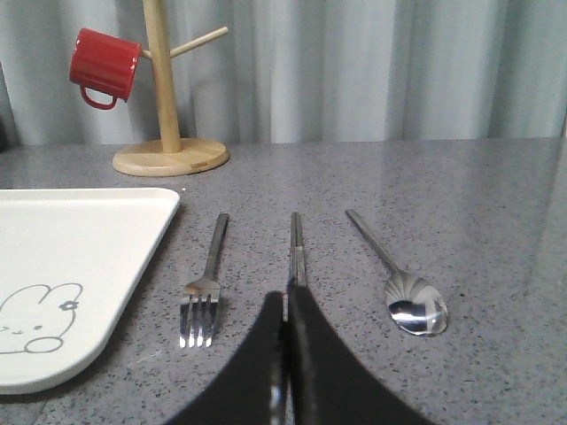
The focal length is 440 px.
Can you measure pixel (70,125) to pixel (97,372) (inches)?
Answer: 21.5 in.
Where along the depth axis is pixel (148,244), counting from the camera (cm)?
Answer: 36.3 cm.
